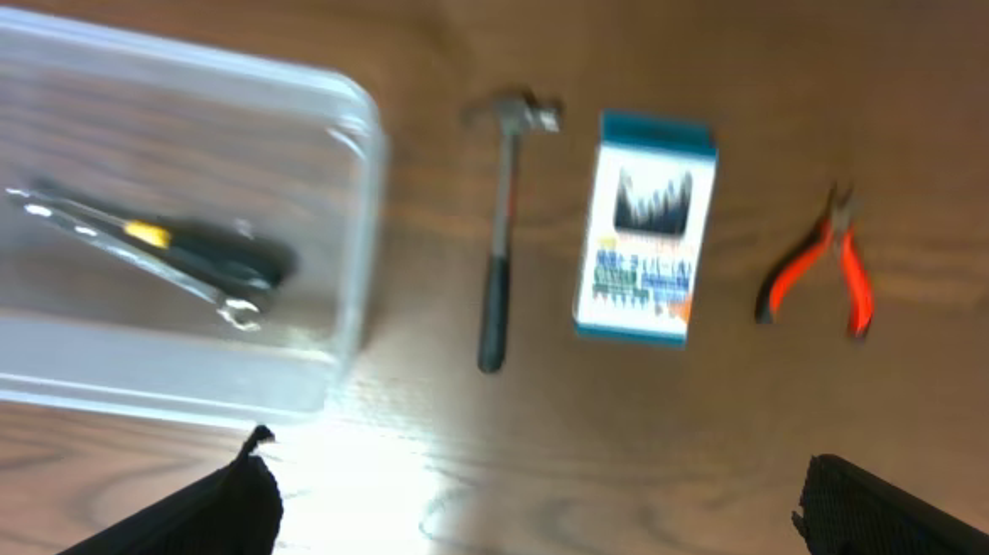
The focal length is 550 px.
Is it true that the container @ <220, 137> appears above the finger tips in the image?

Yes.

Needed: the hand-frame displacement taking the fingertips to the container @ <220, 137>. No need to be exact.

Left by 8 inches, up by 1 inch and forward by 11 inches.

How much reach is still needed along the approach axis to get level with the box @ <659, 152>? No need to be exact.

11 inches.

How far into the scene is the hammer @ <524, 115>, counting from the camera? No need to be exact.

14 inches.

